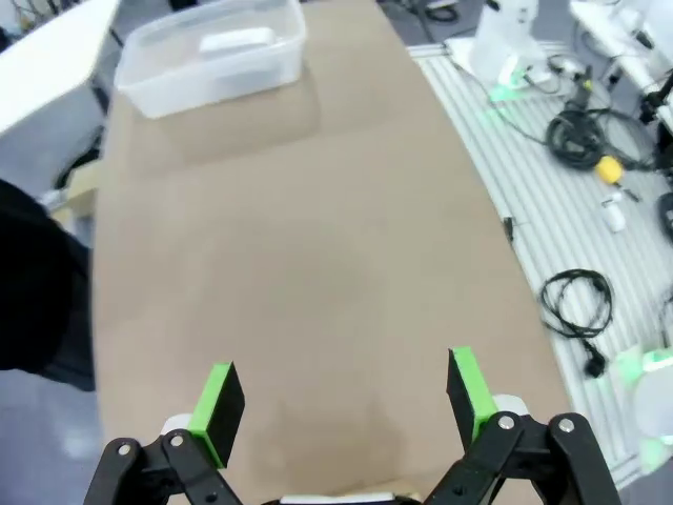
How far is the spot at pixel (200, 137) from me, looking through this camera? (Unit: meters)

0.579 m

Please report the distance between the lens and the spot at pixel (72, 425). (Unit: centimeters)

125.2 cm

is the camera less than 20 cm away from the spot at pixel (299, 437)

No

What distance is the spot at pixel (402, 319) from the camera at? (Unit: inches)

17.8 in

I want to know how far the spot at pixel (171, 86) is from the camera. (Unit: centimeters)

53.3 cm

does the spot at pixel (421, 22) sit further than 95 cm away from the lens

Yes

